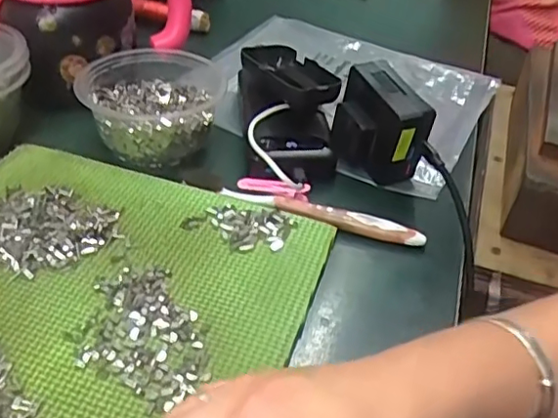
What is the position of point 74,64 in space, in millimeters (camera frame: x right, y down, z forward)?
(-177, -125, 521)

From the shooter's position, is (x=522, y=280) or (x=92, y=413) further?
(x=522, y=280)

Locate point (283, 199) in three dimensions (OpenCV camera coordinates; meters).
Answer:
(0.004, -0.007, 0.452)

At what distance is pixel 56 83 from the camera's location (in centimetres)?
54.2

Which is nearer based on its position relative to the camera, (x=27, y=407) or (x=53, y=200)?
(x=27, y=407)

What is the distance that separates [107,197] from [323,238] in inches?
6.33

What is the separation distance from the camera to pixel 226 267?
0.394 meters

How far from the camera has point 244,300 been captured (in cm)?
37.2

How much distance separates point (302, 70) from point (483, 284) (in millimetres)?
253

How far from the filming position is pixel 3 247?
384 mm

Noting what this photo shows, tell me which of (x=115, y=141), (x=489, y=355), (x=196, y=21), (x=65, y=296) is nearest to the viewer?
(x=489, y=355)

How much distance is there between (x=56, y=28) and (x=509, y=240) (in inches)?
15.96

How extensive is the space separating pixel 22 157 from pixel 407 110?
0.300m

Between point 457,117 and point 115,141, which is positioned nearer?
point 115,141

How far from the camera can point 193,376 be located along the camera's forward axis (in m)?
0.323

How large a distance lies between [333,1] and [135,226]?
1.952 feet

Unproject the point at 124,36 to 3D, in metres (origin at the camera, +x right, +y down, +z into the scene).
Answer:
(-0.142, -0.158, 0.551)

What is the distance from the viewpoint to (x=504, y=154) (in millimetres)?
550

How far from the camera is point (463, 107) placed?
1.981ft

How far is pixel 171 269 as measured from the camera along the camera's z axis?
387 millimetres

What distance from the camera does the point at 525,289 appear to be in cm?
43.5

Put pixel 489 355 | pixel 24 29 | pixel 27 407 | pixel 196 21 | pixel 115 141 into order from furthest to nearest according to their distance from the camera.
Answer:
pixel 196 21, pixel 24 29, pixel 115 141, pixel 27 407, pixel 489 355

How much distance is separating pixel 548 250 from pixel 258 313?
0.241m
